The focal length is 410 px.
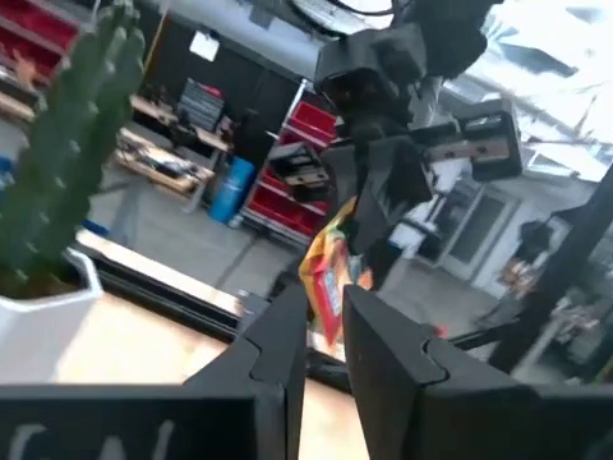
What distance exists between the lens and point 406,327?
0.079 meters

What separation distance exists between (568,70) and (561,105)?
41.1 centimetres

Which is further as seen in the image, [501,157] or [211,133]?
[211,133]

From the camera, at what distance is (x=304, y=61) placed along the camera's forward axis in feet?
15.275

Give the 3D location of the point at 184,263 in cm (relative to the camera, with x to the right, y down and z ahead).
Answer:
(-90.6, 25.1, 302.3)

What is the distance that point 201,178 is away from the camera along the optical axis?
2.104 m

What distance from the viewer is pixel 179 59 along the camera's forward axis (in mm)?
4453

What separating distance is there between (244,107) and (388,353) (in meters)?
4.757

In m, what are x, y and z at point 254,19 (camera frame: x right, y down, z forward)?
(-0.574, -2.312, 4.531)

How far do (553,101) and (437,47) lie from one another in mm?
4715

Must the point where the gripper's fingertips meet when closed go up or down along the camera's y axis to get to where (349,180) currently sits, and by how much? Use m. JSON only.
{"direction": "up", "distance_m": 0.055}

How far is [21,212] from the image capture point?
1.007ft

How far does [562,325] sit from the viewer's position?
190.57 inches

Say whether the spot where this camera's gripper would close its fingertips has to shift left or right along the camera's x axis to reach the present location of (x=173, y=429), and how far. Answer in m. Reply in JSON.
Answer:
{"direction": "left", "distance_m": 0.016}

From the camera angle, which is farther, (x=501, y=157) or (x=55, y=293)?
(x=55, y=293)

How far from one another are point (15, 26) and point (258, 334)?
5175 mm

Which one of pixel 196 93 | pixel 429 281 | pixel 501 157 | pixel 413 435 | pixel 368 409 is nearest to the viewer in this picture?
pixel 413 435

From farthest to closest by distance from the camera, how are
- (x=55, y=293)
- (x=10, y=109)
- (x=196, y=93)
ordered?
(x=196, y=93) > (x=10, y=109) > (x=55, y=293)

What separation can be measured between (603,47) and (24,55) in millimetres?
5328

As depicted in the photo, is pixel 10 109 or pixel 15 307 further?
pixel 10 109

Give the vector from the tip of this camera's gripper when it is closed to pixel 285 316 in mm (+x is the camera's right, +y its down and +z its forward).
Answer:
(-10, -3, -26)

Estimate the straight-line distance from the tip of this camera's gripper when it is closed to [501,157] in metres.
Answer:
0.217

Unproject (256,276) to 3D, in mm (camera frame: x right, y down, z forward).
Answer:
(-433, 397, 3504)

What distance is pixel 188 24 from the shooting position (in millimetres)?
4425

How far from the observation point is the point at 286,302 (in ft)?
0.307

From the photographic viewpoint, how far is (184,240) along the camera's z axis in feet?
11.391

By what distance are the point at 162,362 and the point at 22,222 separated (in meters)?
0.297
